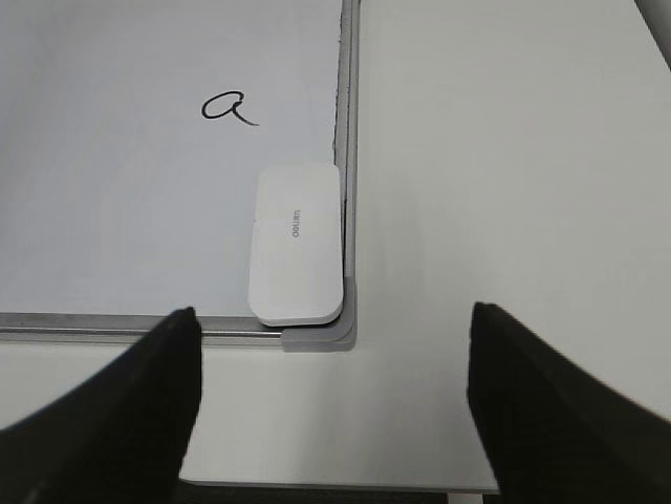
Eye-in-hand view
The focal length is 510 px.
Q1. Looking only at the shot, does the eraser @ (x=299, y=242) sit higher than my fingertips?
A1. Yes.

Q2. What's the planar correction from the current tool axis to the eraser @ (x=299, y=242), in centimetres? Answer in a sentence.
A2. The gripper should go 1.9 centimeters to the left and 7.6 centimeters down.

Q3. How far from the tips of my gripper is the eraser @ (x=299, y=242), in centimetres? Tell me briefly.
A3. Approximately 22.8 centimeters.

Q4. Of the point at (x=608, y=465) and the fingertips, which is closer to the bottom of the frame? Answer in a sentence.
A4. The point at (x=608, y=465) is nearer the bottom of the frame than the fingertips.

